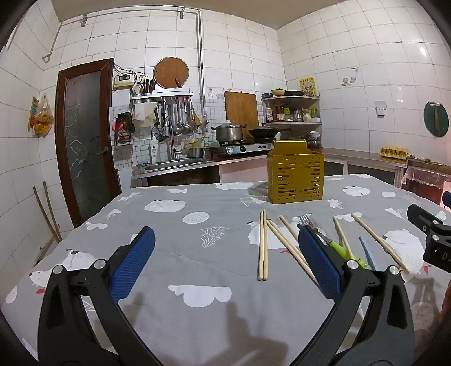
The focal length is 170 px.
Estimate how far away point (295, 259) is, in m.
0.23
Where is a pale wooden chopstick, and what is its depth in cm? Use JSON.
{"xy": [364, 225], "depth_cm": 26.4}
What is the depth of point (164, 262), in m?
0.24
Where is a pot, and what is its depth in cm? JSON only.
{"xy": [227, 132], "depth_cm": 146.1}
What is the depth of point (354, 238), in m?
0.24
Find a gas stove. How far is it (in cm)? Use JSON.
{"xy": [237, 149], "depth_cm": 137.4}
